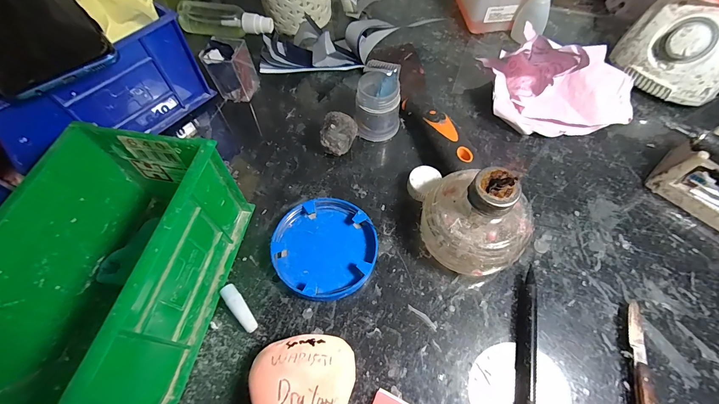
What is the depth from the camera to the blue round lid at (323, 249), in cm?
25.3
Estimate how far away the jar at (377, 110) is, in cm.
30.0
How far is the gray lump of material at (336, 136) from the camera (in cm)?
29.5
